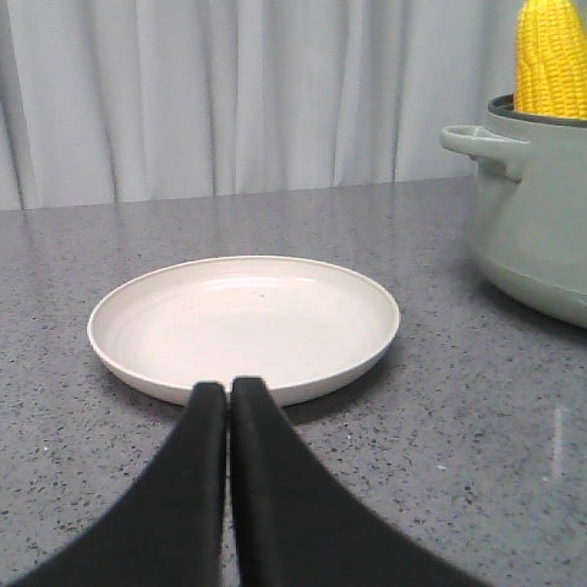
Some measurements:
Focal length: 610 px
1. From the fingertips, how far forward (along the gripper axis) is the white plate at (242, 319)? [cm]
Approx. 28.2 centimetres.
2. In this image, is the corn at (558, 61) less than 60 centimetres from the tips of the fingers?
Yes.
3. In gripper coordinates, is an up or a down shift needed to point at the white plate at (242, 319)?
Down.
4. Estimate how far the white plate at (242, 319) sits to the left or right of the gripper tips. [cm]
Right by 1.7 centimetres.
